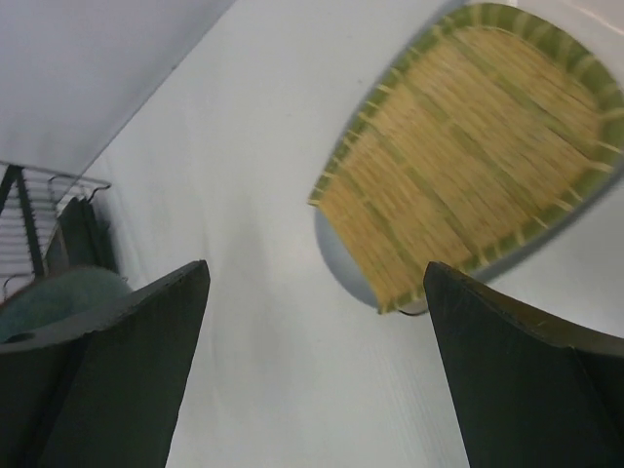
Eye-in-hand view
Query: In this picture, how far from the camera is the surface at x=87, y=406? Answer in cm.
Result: 8 cm.
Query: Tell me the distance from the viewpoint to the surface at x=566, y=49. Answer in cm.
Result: 27 cm.
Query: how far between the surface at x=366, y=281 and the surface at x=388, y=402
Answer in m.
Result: 0.11 m.
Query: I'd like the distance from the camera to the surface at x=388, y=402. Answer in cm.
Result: 35 cm.
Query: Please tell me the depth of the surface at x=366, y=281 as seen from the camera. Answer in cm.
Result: 38 cm.
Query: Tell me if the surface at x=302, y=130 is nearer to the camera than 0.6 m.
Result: Yes.
